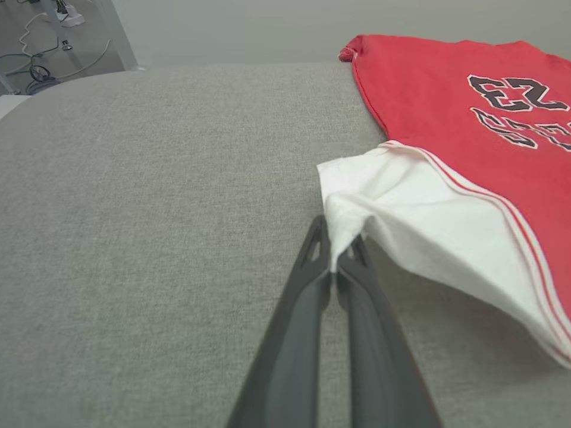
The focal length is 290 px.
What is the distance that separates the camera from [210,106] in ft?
0.912

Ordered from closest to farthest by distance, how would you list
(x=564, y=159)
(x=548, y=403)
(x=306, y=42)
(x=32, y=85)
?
1. (x=548, y=403)
2. (x=564, y=159)
3. (x=306, y=42)
4. (x=32, y=85)

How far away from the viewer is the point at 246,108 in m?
0.271

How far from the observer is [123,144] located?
0.822 ft

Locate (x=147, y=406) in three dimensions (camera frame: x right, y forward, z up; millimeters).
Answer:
(-62, 139, -88)

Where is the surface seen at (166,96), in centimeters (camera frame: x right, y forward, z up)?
(-11.8, 29.6, 11.7)

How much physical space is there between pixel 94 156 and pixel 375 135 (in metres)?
0.228

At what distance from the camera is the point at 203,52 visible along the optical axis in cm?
56.7

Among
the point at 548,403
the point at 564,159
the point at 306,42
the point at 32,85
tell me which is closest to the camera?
the point at 548,403

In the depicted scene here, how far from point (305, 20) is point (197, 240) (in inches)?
20.03

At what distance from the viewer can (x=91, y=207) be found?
21.0 centimetres

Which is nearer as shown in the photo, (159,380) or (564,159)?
(159,380)

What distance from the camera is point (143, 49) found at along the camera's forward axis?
1.855 ft

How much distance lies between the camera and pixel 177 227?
19.4 centimetres

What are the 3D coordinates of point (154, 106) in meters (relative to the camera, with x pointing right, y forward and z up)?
(-0.123, 0.285, 0.103)

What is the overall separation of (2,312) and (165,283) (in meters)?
0.090

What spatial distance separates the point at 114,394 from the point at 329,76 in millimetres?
318

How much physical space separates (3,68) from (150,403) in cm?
163.0

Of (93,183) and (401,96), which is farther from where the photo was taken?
(401,96)

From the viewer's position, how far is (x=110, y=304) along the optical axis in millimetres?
168

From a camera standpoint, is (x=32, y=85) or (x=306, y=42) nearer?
(x=306, y=42)

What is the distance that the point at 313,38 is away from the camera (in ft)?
1.778

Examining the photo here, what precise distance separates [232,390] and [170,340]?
40 mm
